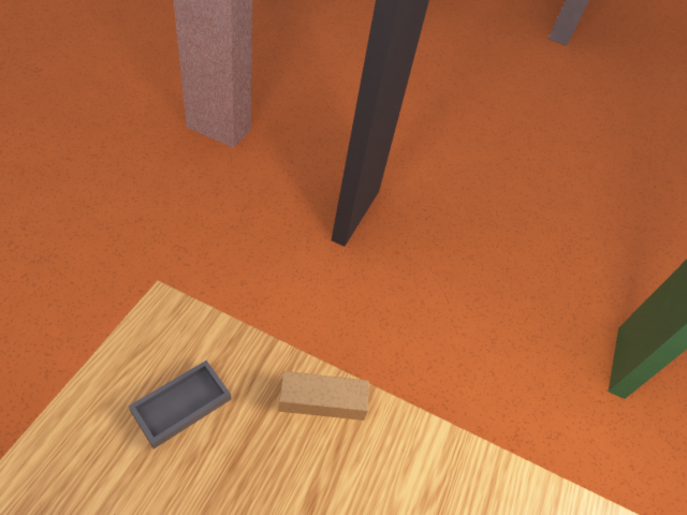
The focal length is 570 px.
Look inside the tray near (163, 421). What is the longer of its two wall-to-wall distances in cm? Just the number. 9
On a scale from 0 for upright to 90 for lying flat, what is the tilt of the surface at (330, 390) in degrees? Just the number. 90
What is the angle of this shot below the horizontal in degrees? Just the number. 51
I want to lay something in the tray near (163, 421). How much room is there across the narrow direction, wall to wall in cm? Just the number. 5
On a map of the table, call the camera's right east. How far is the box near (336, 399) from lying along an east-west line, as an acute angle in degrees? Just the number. 3
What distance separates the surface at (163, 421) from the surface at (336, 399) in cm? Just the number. 21
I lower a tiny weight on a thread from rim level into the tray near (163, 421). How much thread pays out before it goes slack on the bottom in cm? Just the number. 1
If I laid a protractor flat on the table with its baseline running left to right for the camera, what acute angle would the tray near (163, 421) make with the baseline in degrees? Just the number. 39
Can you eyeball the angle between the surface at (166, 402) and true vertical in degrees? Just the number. 90
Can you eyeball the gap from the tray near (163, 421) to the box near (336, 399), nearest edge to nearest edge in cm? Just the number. 6
